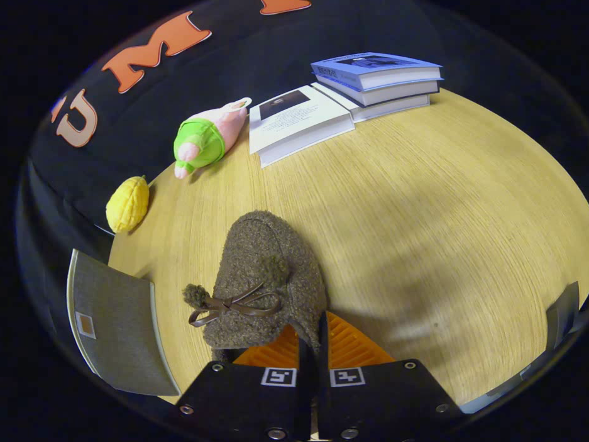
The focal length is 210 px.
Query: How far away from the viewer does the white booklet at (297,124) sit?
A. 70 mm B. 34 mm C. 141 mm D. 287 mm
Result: D. 287 mm
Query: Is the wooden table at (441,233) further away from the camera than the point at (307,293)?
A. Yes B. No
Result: A. Yes
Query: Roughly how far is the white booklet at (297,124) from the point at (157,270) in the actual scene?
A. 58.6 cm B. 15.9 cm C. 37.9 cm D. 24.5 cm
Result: C. 37.9 cm
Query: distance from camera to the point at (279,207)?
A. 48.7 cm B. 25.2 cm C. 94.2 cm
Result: B. 25.2 cm
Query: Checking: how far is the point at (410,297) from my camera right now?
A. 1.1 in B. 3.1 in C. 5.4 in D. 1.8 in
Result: C. 5.4 in
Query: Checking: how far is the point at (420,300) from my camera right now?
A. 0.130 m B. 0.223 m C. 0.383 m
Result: A. 0.130 m
